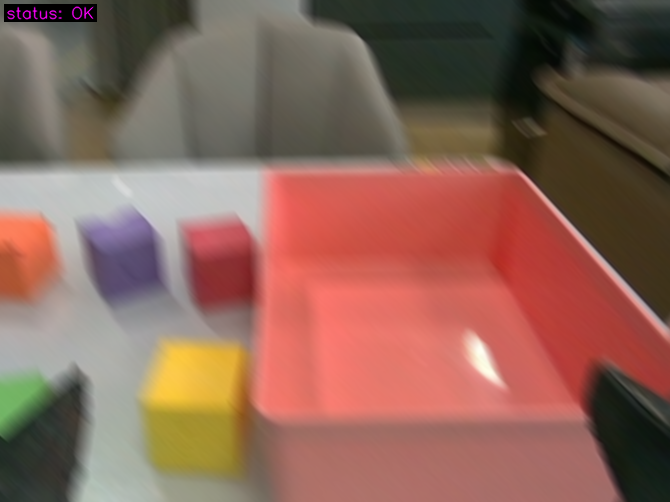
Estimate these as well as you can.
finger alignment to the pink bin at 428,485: Right 8.4cm, then down 21.3cm
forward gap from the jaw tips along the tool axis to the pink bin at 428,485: 14.9cm
